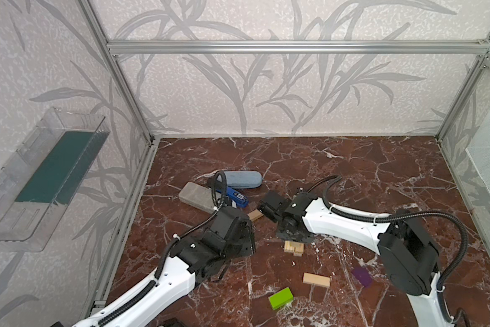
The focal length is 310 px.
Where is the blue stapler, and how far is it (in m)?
(216, 185), 1.039 m
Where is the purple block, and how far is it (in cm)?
(365, 278), 87.9 cm
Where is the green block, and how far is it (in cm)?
(283, 297), 82.6 cm
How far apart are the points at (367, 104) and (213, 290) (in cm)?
84.0
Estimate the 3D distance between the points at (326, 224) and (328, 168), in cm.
54.3
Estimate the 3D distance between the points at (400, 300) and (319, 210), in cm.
43.1
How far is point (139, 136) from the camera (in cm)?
123.1
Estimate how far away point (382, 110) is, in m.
1.204
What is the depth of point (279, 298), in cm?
82.6
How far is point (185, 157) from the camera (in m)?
1.180
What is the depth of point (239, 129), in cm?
126.2
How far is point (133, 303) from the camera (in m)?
0.464
